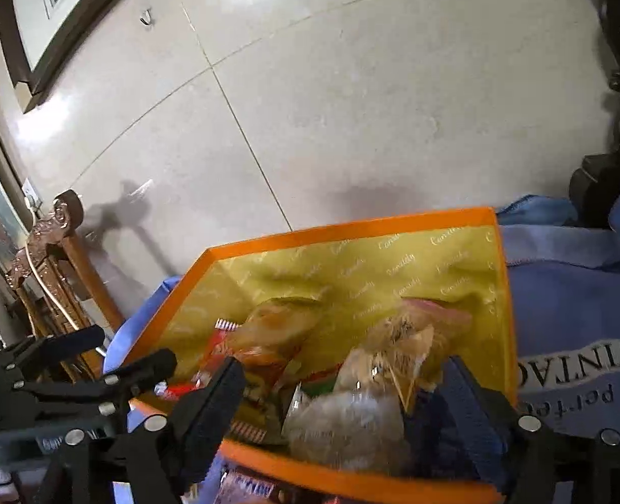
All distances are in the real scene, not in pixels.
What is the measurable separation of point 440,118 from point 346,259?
0.643 ft

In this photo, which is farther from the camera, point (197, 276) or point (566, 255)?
point (197, 276)

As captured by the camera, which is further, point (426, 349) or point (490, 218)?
point (490, 218)

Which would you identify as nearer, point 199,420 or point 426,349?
point 199,420

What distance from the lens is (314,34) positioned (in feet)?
0.949

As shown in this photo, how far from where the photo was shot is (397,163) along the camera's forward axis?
1.184 ft

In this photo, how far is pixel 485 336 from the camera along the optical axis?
247 millimetres

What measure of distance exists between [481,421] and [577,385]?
20.1 cm

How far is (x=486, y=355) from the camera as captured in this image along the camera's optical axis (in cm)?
23.2

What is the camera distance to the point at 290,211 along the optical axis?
44.0 centimetres

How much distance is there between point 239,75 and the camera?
1.105 feet

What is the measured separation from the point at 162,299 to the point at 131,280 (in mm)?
186

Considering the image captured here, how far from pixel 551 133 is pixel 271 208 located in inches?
15.37

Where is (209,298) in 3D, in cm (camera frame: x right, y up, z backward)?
(-12.7, -5.7, -37.5)

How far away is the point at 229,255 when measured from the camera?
1.249ft

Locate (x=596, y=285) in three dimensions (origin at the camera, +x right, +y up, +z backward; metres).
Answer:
(0.275, -0.026, -0.205)

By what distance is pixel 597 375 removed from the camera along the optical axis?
15.3cm

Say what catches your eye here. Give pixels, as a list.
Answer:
- clear crinkled bag (348, 422)
